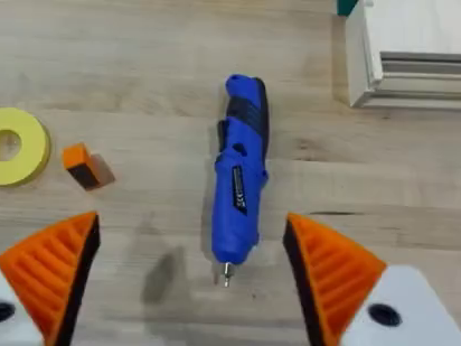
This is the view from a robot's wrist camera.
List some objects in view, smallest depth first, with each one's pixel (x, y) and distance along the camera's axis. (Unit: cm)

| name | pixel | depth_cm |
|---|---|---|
| orange block | [77, 160] | 36.5 |
| blue electric screwdriver | [241, 174] | 40.8 |

